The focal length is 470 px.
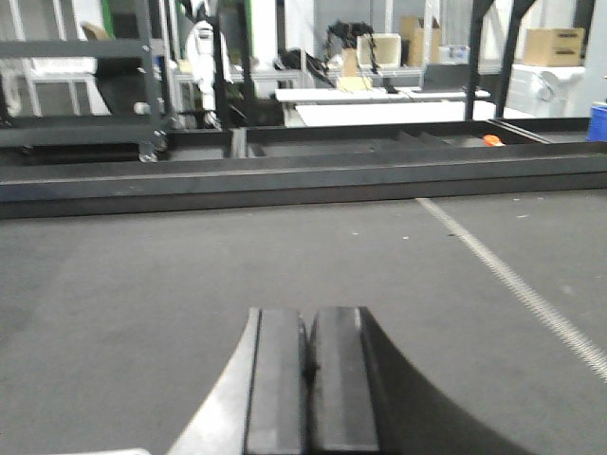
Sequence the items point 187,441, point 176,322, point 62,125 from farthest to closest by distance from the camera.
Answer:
point 62,125
point 176,322
point 187,441

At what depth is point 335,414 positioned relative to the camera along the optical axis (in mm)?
79

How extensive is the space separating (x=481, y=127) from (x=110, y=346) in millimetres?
1767

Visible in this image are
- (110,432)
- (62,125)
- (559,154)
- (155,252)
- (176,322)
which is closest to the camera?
(110,432)

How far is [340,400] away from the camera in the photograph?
0.267 feet

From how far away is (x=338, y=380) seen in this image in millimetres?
87

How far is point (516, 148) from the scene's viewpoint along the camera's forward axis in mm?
1260

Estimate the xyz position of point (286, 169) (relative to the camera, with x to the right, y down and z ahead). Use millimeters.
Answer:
(-40, -107, 1179)

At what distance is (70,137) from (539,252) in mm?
1469

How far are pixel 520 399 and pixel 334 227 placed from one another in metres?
0.489

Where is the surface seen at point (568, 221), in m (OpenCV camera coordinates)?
(0.519, 0.020, 0.919)

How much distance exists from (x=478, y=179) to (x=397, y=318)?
1.781 ft

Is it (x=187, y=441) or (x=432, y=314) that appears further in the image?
(x=432, y=314)

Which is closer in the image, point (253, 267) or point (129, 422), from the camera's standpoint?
point (129, 422)

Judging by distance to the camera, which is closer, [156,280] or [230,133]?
[156,280]

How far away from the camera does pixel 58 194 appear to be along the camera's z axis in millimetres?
983

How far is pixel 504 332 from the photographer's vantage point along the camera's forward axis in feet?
1.973

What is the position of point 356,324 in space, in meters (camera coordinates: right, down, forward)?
(0.012, 0.025, 0.105)

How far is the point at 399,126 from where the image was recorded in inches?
76.03

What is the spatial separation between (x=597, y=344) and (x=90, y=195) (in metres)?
0.928

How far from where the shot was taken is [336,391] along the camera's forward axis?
84mm

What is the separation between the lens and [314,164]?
3.911ft
